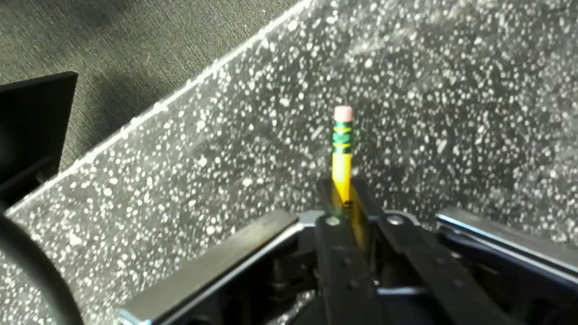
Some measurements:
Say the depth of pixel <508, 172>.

195mm.

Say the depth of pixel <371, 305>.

79mm.

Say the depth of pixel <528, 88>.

183mm.

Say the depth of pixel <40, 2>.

935mm.

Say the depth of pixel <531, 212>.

203mm.

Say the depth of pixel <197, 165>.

180mm.

